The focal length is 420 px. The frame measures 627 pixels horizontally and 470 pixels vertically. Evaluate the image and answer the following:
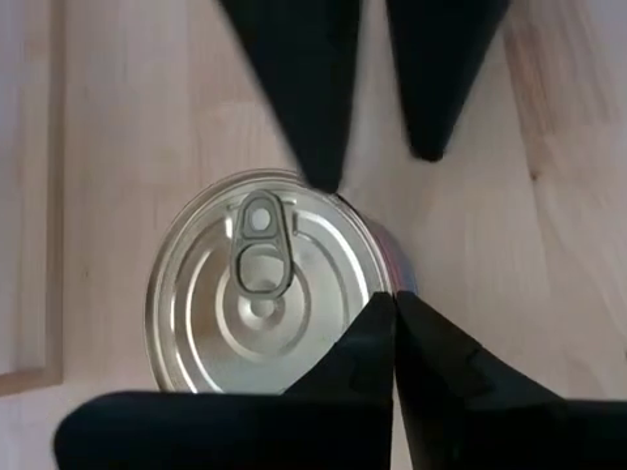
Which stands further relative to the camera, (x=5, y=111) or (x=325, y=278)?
(x=5, y=111)

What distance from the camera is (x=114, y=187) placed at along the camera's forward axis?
206mm

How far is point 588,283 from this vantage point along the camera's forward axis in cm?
13.9

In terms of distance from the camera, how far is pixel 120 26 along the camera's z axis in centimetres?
22.1

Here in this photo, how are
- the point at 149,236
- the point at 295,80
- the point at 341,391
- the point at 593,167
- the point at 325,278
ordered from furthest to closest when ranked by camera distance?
the point at 149,236 > the point at 593,167 > the point at 325,278 > the point at 295,80 > the point at 341,391

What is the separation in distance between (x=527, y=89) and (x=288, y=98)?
0.110m

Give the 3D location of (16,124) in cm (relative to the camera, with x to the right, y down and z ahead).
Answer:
(-15.5, -5.8, 23.0)

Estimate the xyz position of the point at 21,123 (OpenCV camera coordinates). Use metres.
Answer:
(-0.152, -0.058, 0.229)

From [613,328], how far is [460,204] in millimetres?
67

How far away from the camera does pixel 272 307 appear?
119mm

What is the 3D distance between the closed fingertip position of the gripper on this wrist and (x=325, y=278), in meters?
0.017

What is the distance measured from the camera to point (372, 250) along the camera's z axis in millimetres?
110

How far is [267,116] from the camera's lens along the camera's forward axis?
0.614 feet

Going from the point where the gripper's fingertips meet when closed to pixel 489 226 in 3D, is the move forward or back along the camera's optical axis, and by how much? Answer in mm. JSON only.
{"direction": "forward", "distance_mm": 44}

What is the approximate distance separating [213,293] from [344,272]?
0.133 feet

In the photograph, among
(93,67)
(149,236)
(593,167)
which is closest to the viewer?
(593,167)

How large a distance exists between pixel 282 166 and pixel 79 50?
0.135 metres

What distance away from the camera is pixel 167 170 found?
19.9 centimetres

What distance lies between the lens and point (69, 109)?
22.2cm

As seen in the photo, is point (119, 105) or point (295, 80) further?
point (119, 105)

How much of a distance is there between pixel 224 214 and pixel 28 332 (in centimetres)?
14.4

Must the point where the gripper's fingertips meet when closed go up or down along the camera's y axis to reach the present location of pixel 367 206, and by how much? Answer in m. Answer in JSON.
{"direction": "up", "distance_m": 0.031}

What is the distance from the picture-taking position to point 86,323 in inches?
7.78

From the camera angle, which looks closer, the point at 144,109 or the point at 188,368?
the point at 188,368

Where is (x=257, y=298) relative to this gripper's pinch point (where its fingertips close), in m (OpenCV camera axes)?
(-0.033, -0.002, 0.010)

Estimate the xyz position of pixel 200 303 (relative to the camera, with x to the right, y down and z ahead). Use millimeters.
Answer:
(-33, 20, 126)

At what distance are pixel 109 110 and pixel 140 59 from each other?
30 mm
